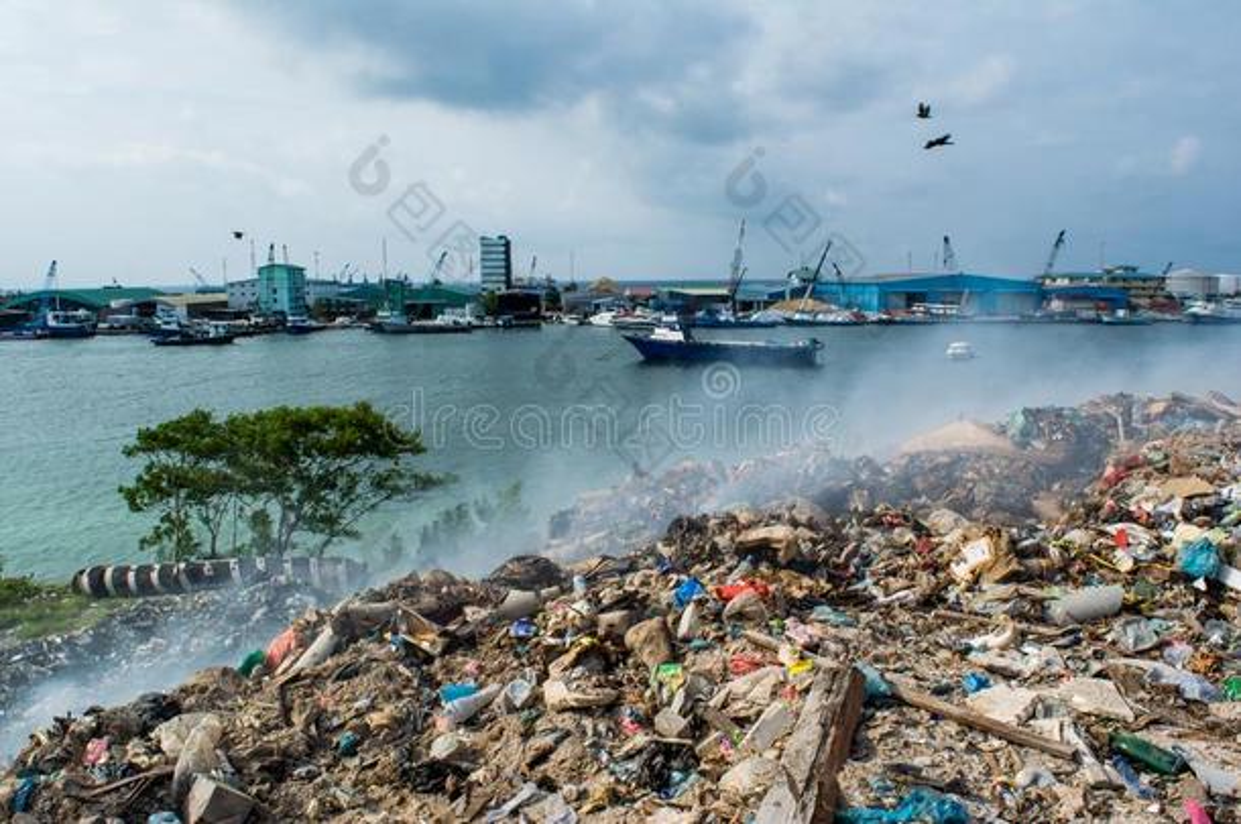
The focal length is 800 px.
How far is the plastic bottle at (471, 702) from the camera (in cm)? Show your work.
Endpoints: (442, 716), (501, 687)
True size: about 37.8 cm
Size in the image = sqrt((501 - 442)^2 + (716 - 687)^2) = 66 px
Depth = focal length * true size / size in the image = 800 * 37.8 / 66 = 458.2 cm
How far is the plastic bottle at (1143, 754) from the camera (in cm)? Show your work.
Endpoints: (1109, 736), (1185, 770)
True size: about 37.5 cm
Size in the image = sqrt((1185 - 1109)^2 + (770 - 736)^2) = 83 px
Depth = focal length * true size / size in the image = 800 * 37.5 / 83 = 361.4 cm
